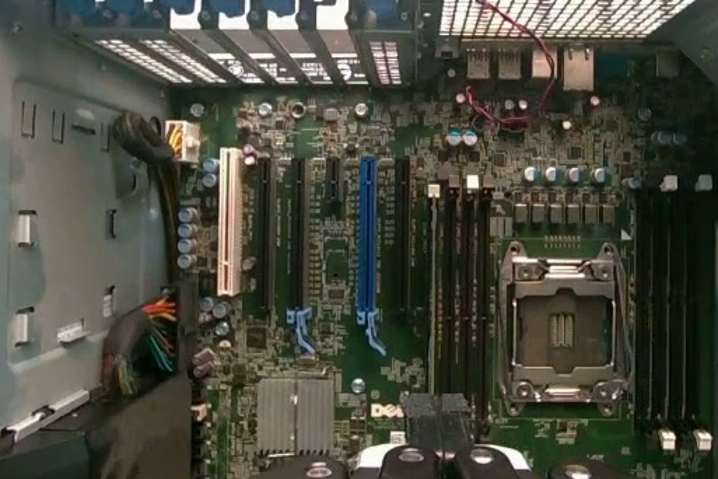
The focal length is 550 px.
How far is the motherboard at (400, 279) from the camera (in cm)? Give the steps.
True size ≈ 30.6 cm
Opposite edges: (199, 281), (710, 276)
Apparent size = sqrt((710 - 199)^2 + (281 - 276)^2) = 511 px
Depth = focal length * true size / apparent size = 550 * 30.6 / 511 = 32.9 cm
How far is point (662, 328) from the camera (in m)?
0.33
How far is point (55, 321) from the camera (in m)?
0.23
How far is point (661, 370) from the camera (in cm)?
32.5
